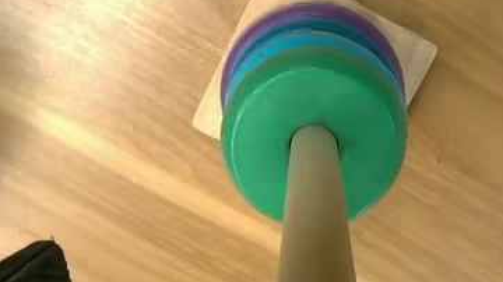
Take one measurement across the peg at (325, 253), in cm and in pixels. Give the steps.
True size ≈ 1.3 cm
Opposite edges: (280, 253), (351, 253)
Size in pixels = 351 - 280 = 71 px
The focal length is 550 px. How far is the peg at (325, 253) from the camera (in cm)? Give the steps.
Distance = focal length * true size / size in pixels = 550 * 1.3 / 71 = 10.1 cm
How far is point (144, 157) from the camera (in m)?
0.272
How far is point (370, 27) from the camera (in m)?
0.220
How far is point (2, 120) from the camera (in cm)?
26.8
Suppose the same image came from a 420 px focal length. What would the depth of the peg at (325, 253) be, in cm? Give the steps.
Distance = focal length * true size / size in pixels = 420 * 1.3 / 71 = 7.7 cm
